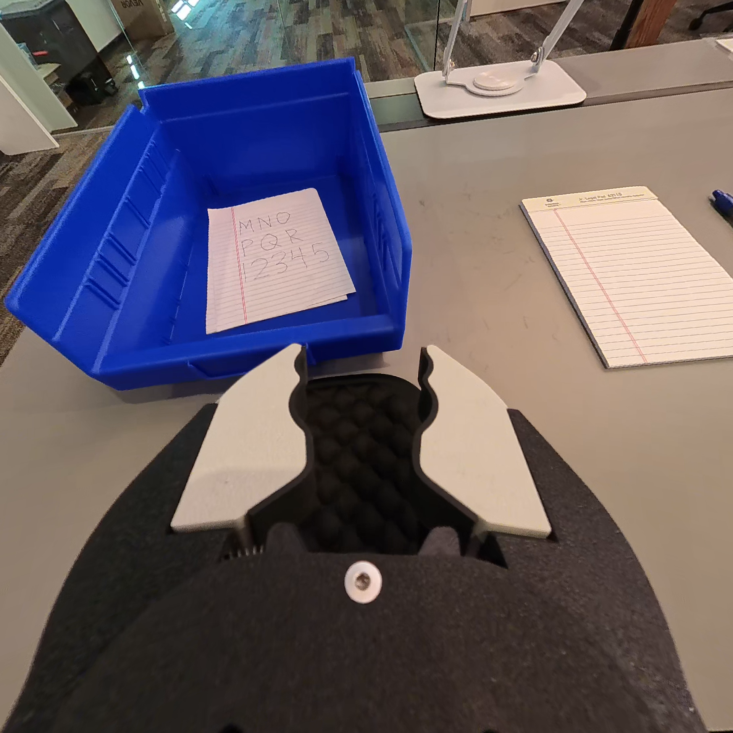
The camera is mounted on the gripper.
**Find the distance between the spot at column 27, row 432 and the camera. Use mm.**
235

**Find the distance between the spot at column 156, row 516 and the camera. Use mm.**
62

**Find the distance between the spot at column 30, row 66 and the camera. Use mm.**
2121

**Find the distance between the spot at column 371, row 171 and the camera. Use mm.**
235

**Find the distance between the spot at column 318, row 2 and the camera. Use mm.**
3704

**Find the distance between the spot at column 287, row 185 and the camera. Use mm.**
378

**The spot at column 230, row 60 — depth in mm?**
2925

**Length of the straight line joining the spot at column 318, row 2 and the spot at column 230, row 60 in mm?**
1818

